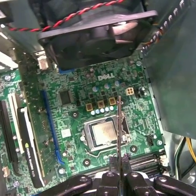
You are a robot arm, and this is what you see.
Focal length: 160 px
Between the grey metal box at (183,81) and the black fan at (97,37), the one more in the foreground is the black fan.
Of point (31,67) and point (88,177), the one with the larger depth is point (31,67).
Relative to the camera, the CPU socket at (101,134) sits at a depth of 0.25m.
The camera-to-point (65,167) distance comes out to 0.25m.
